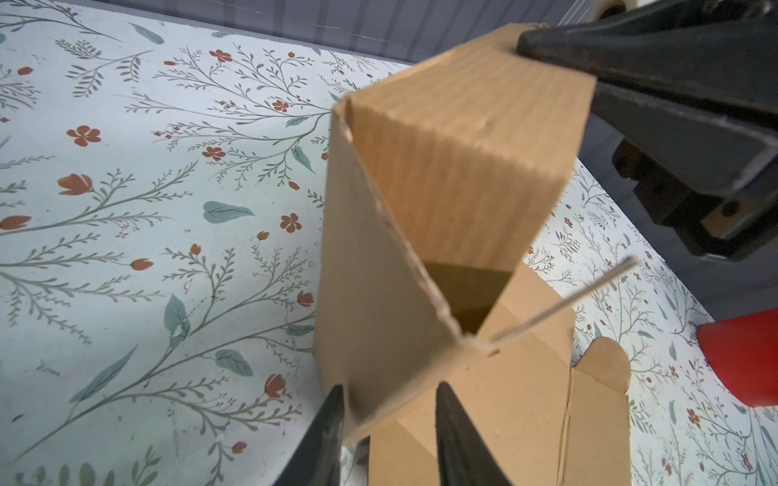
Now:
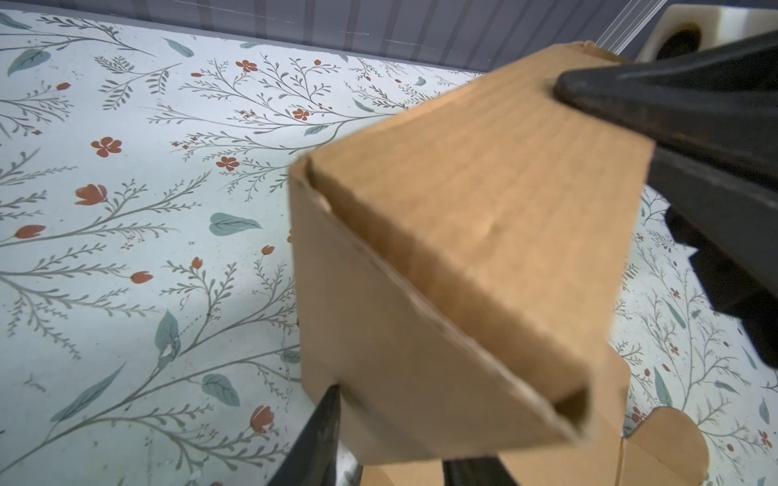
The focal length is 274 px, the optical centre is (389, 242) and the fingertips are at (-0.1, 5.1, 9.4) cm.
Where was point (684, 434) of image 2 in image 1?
[613, 356]
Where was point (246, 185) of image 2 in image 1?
[235, 174]
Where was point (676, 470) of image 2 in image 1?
[609, 384]
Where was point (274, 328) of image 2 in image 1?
[277, 306]
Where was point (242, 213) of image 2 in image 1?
[233, 201]
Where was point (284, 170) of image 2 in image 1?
[270, 158]
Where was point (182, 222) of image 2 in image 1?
[175, 211]
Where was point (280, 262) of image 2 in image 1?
[276, 246]
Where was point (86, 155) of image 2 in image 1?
[63, 144]
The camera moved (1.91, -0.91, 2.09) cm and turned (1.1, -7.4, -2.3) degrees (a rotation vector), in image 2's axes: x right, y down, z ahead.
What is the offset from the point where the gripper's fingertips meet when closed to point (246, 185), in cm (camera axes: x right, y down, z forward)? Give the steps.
Match in image 1: (235, 174)
Lens distortion: small
Without the rotation = (235, 174) rotated by (-1.1, 7.4, 2.3) degrees = (282, 178)
Disparity in x = 282 − 246 = 36 px
Pixels from centre = 282 − 389 = -107 px
Depth = (focal length × move right − pixels from centre × move ahead) ÷ disparity = (274 × 1.91 − (-107) × 2.09) ÷ 36 = (523.34 − (-223.63)) ÷ 36 = 746.97 ÷ 36 = 20.7 cm
Right of the camera ≈ -10.8 cm
Down from the camera ≈ -4.1 cm
From the fingertips = (right, down, depth) − fingertips = (-10.8, -4.1, 20.7) − (-0.1, 5.1, 9.4) = (-10.7, -9.2, 11.3) cm
If I closed now, would that point be between the fingertips? no
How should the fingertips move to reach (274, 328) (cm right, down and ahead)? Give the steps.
Match in image 1: (277, 306)
Lens distortion: small
Without the rotation = (277, 306) rotated by (-1.1, 7.4, 2.3) degrees = (314, 305)
Disparity in x = 314 − 274 = 40 px
Pixels from centre = 314 − 389 = -75 px
Depth = (focal length × move right − pixels from centre × move ahead) ÷ disparity = (274 × 1.91 − (-75) × 2.09) ÷ 40 = (523.34 − (-156.75)) ÷ 40 = 680.09 ÷ 40 = 17.0 cm
Right of the camera ≈ -7.1 cm
Down from the camera ≈ 5.0 cm
From the fingertips = (right, down, depth) − fingertips = (-7.1, 5.0, 17.0) − (-0.1, 5.1, 9.4) = (-7.0, -0.1, 7.6) cm
If I closed now, would that point be between the fingertips? no
